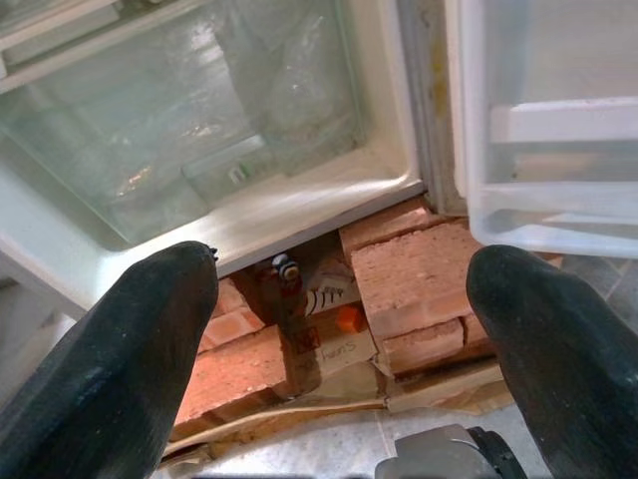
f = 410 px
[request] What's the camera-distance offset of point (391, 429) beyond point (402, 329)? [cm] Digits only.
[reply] 8.8
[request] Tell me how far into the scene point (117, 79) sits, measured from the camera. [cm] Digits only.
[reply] 38.7
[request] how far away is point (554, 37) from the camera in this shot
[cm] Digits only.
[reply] 22.7
